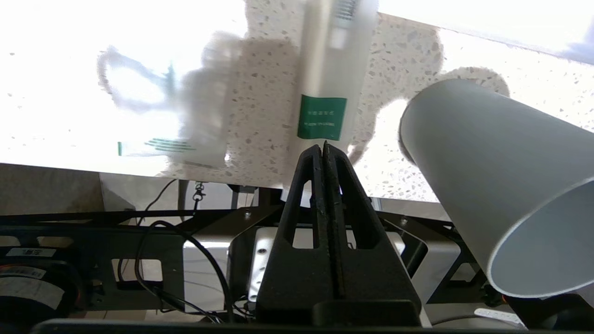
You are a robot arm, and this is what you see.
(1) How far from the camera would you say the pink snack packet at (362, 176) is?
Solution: I don't see the pink snack packet anywhere in the frame.
